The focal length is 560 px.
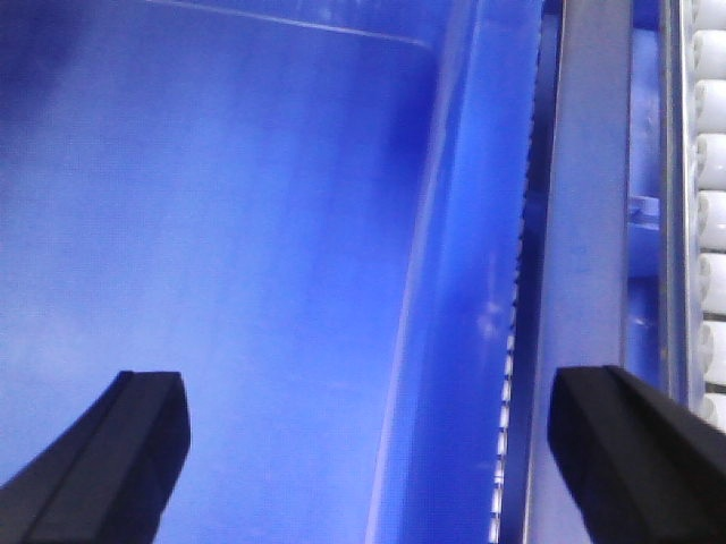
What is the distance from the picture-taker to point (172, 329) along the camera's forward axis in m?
0.265

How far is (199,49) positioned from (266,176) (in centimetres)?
8.9

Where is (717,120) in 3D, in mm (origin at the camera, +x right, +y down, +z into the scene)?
(210, -79, 333)

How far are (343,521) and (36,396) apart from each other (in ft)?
0.479

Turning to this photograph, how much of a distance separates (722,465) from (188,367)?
0.734 ft

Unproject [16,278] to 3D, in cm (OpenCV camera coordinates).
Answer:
(-16.6, 1.2, 27.1)

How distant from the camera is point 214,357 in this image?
260 mm

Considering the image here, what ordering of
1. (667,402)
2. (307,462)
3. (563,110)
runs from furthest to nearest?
(563,110), (307,462), (667,402)

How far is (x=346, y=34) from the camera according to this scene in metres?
0.319

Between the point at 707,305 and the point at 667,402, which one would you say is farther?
the point at 707,305

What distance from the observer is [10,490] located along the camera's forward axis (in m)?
0.077

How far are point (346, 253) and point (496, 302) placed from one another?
0.404 ft

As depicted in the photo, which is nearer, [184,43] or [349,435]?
[349,435]

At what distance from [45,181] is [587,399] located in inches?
11.08

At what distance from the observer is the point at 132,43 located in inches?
12.54

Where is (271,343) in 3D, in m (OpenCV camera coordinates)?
(-0.042, 0.043, 0.264)

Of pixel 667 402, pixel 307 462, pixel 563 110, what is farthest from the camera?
pixel 563 110

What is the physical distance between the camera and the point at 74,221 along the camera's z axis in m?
0.281

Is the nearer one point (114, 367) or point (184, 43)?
point (114, 367)

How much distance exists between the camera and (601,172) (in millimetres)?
279

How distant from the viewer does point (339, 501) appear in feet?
0.794

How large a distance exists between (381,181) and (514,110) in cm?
11.0

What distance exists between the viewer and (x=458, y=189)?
0.613ft
